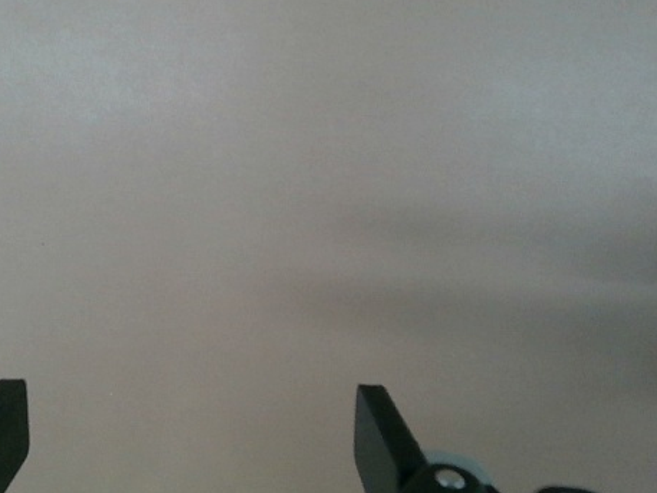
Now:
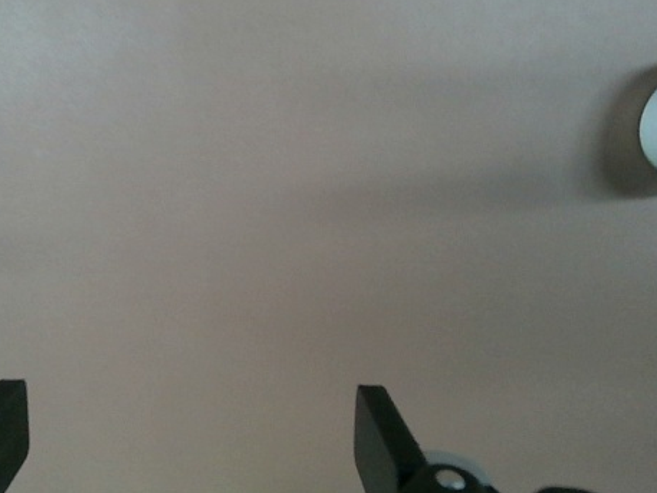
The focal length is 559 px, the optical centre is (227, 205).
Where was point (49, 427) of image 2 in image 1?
[157, 391]
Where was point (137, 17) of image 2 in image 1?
[321, 63]
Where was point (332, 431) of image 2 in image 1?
hidden
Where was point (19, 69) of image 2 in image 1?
[218, 84]
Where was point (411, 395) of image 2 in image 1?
[479, 424]
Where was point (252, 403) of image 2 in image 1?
[339, 403]
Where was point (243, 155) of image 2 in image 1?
[381, 188]
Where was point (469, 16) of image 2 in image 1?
[582, 113]
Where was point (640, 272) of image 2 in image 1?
out of view
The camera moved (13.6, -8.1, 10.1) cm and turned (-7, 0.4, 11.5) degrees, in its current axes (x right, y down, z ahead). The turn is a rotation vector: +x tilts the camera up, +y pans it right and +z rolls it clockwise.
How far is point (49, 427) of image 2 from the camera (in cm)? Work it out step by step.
Match in image 1: (157, 391)
Lens distortion: small
Corrected for the turn = (157, 391) rotated by (7, -0.4, -11.5) degrees = (186, 328)
Disparity in x = 186 − 49 = 137 px
Pixels from centre = 186 − 227 = -41 px
Depth = (focal length × move right − pixels from centre × move ahead) / disparity = (559 × 13.6 − (-41) × 10.1) / 137 = (7602.4 − (-414.1)) / 137 = 8016.5 / 137 = 58.5 cm
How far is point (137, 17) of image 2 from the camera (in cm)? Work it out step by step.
Match in image 1: (321, 63)
Lens distortion: small
Corrected for the turn = (321, 63) rotated by (7, -0.4, -11.5) degrees = (282, -28)
Disparity in x = 282 − 137 = 145 px
Pixels from centre = 282 − 227 = 55 px
Depth = (focal length × move right − pixels from centre × move ahead) / disparity = (559 × 13.6 − 55 × 10.1) / 145 = (7602.4 − 555.5) / 145 = 7046.9 / 145 = 48.6 cm
